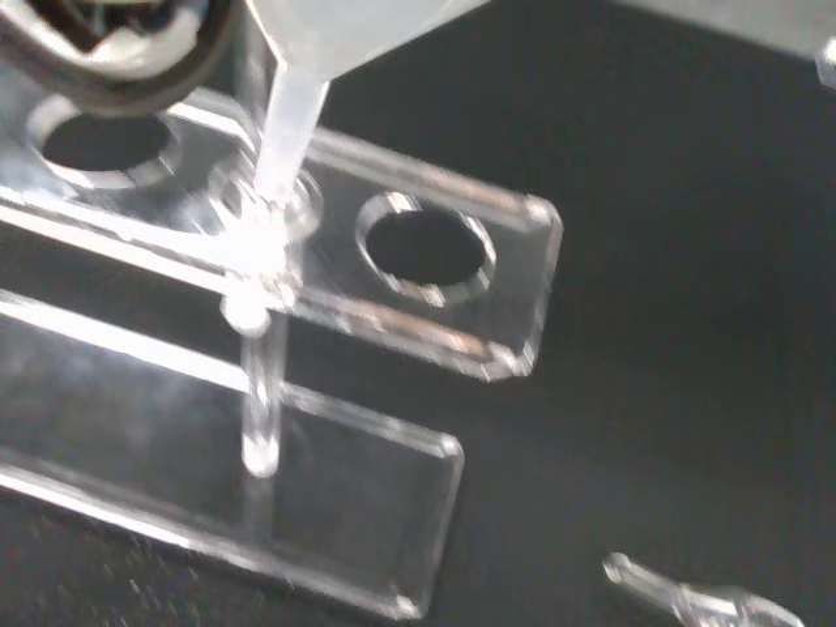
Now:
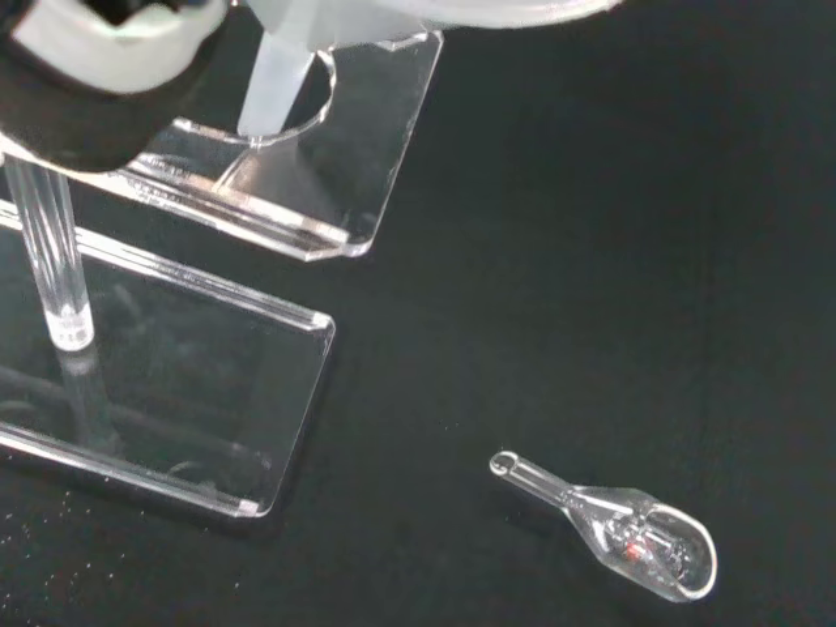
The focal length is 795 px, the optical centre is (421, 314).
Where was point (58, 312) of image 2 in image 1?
[256, 442]
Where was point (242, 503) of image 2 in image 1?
[400, 606]
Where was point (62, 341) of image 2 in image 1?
[254, 467]
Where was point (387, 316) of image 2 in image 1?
[505, 444]
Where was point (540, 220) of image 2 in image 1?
[628, 360]
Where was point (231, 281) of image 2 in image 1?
[377, 417]
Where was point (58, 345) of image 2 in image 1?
[250, 470]
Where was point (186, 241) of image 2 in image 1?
[339, 385]
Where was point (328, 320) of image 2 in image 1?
[458, 449]
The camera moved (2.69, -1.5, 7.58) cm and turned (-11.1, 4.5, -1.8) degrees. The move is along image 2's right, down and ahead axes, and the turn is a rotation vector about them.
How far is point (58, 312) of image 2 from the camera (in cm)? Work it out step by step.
Same point in image 1: (256, 442)
Lens distortion: small
With the camera's turn undone = (256, 442) rotated by (11.1, -4.5, 1.8) degrees = (190, 282)
Disparity in x = 190 − 58 = 132 px
Pixels from centre = 190 − 421 = -231 px
Depth = (focal length × move right − pixels from centre × move ahead) / disparity = (795 × 2.69 − (-231) × 7.58) / 132 = (2138.55 − (-1750.98)) / 132 = 3889.53 / 132 = 29.5 cm
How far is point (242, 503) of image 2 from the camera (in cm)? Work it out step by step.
Same point in image 1: (400, 606)
Lens distortion: small
With the camera's turn undone = (400, 606) rotated by (11.1, -4.5, 1.8) degrees = (333, 440)
Disparity in x = 333 − 242 = 91 px
Pixels from centre = 333 − 421 = -88 px
Depth = (focal length × move right − pixels from centre × move ahead) / disparity = (795 × 2.69 − (-88) × 7.58) / 91 = (2138.55 − (-667.04)) / 91 = 2805.59 / 91 = 30.8 cm
